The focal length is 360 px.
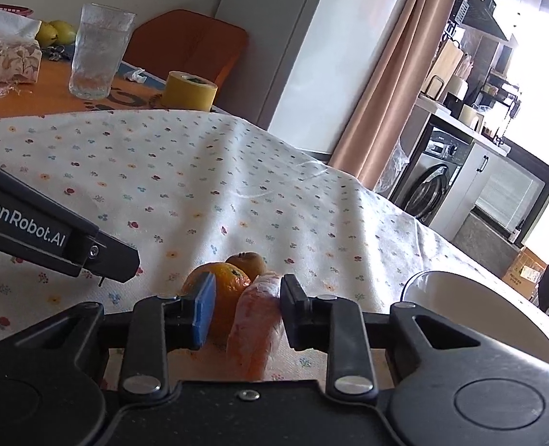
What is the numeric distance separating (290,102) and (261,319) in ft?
3.22

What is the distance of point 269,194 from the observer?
376 millimetres

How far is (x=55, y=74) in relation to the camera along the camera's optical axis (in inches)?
17.82

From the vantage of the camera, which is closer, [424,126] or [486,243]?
[424,126]

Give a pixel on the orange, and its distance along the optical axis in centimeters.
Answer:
(226,291), 15.4 centimeters

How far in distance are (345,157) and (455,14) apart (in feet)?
3.12

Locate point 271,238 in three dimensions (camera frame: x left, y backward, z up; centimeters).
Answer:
(0.3, -30.1, -1.3)

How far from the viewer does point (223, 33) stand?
3.513 feet

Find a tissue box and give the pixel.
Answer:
(1, 62)

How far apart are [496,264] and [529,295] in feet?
1.54

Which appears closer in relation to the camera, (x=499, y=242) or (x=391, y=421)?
(x=391, y=421)

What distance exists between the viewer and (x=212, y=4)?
120.3 centimetres

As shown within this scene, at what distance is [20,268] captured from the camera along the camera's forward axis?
16.1 cm

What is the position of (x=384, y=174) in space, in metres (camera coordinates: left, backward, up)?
(-0.438, -1.382, 0.186)

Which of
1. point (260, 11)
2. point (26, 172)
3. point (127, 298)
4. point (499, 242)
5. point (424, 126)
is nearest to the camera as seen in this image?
point (127, 298)

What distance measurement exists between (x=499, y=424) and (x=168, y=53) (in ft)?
4.14

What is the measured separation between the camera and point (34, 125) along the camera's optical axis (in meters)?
0.28

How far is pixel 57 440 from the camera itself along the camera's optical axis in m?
0.04

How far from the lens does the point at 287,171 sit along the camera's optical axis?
46.1 cm

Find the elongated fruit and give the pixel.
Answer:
(255, 325)
